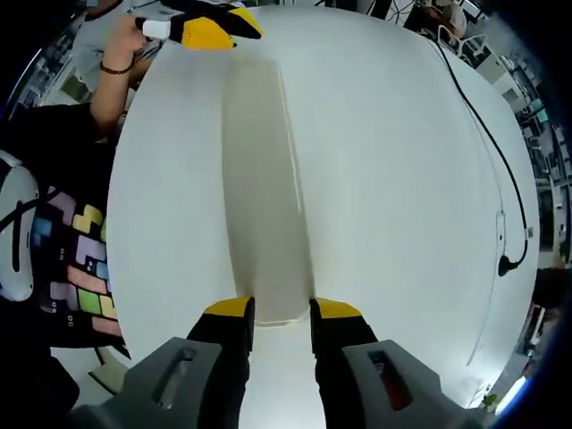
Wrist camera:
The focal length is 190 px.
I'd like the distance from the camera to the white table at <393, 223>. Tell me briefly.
Around 15.4 cm.
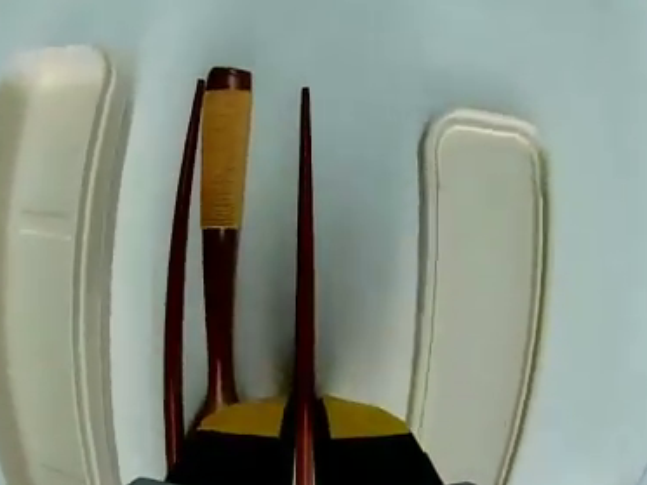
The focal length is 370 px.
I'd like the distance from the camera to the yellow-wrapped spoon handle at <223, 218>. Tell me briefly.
Around 11.2 cm.
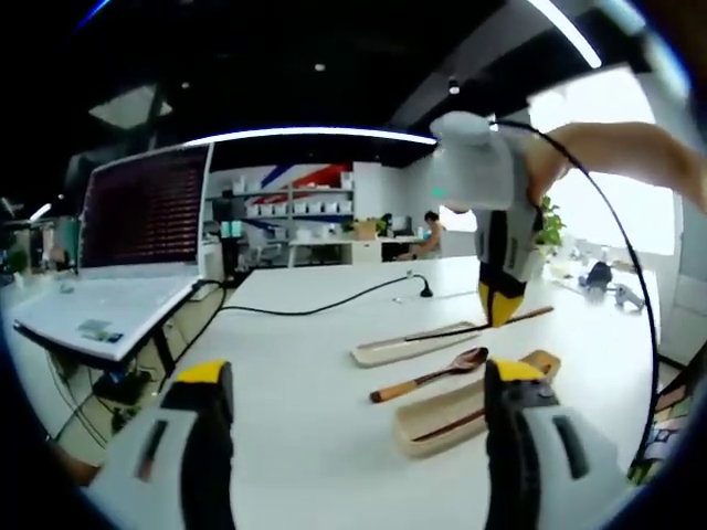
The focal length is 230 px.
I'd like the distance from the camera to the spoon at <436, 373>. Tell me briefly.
Around 26.1 cm.
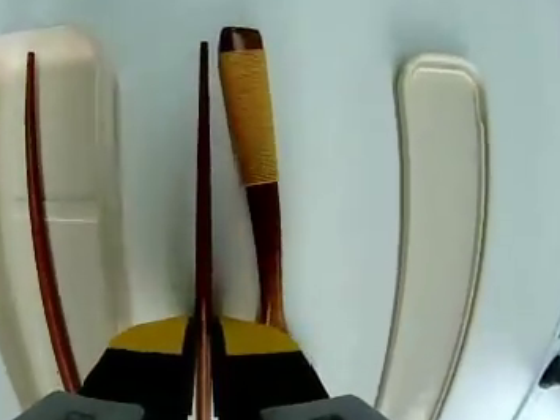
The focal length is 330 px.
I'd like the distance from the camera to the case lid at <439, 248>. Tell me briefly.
Around 14.6 cm.
